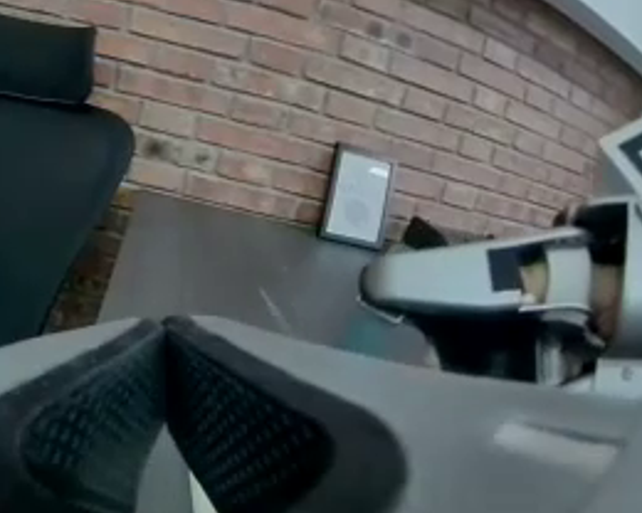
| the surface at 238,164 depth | 735 millimetres |
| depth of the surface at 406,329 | 582 millimetres |
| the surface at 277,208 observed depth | 812 millimetres |
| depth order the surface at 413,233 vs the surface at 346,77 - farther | the surface at 413,233 |
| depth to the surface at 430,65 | 802 millimetres |
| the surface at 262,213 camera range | 804 millimetres |
